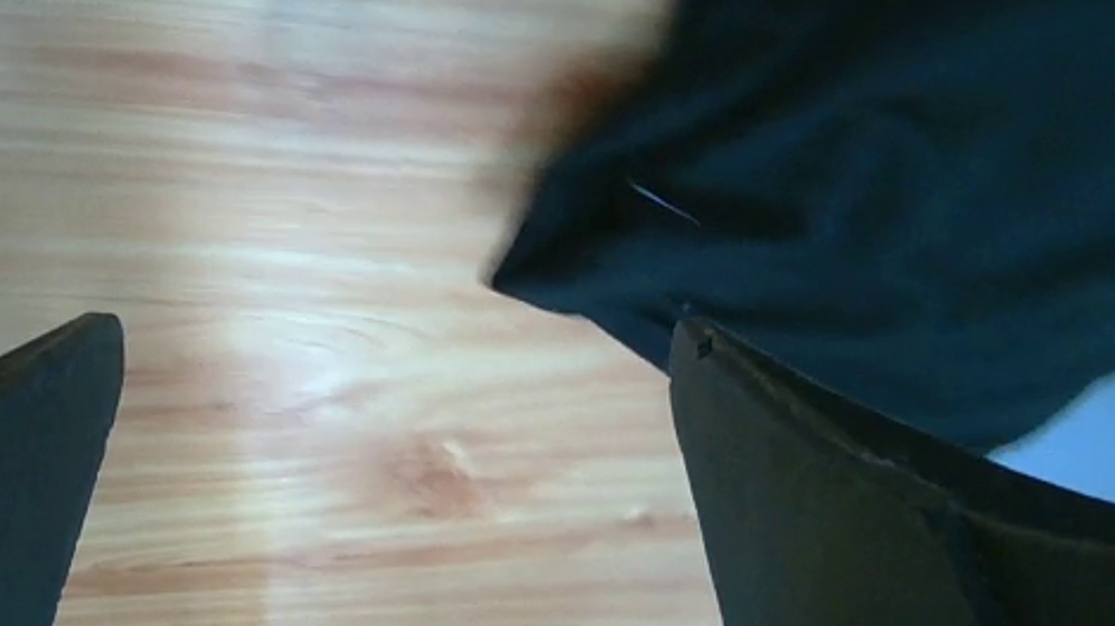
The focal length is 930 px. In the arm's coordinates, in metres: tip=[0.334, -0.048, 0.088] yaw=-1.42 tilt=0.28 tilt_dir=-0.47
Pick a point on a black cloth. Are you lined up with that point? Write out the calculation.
Black cloth: pixel (900, 155)
Going straight down, the gripper lands at: (349, 116)
Error right in the picture ≈ 0.111 m
Error up in the picture ≈ 0.002 m
Picture right, in the arm's axes = (cos(yaw), sin(yaw)) = (cos(-1.42), sin(-1.42)) = (0.150, -0.989)
Picture up, in the arm's axes = (-sin(yaw), cos(yaw)) = (0.989, 0.150)
Move = error right × picture right + error up × picture up = 0.111 × (0.150, -0.989) + 0.002 × (0.989, 0.150) = (0.019, -0.109) m
New position = tip + move = (0.334, -0.048) + (0.019, -0.109) = (0.353, -0.157) m
Distance to move = √(0.019² + (-0.109)²) = 0.111 m
Lined up (within 0.02 m)? 0.111 ≥ 0.02, so no
